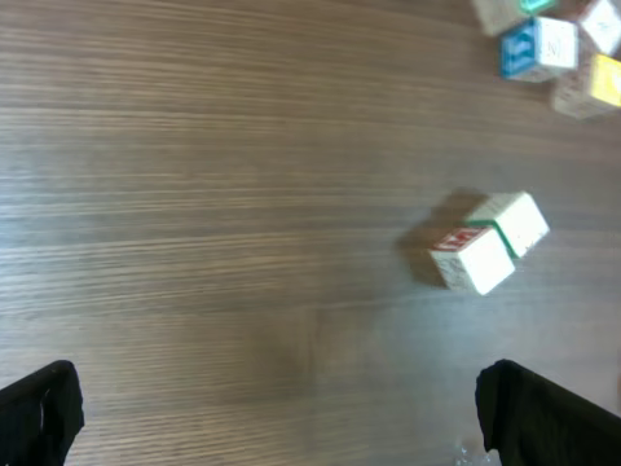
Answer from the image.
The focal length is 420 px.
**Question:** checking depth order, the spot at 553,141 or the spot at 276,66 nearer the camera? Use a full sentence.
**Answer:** Measured from the camera, the closer of the spot at 553,141 and the spot at 276,66 is the spot at 276,66.

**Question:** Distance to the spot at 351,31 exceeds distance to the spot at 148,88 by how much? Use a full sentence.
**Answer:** From the viewpoint, the spot at 351,31 is farther than the spot at 148,88 by approximately 4.0 cm.

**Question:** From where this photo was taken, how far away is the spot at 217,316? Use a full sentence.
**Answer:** From the lens, the spot at 217,316 is about 22.8 cm away.

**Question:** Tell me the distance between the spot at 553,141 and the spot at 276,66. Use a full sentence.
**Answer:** The estimated distance from the spot at 276,66 to the spot at 553,141 is 20.9 cm.

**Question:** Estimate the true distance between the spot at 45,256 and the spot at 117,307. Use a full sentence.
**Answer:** The spot at 45,256 and the spot at 117,307 sit about 4.2 cm from each other.

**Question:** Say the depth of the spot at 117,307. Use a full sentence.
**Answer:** Looking through the camera, the spot at 117,307 is about 21.1 cm away.

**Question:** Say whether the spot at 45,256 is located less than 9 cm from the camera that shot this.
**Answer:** no

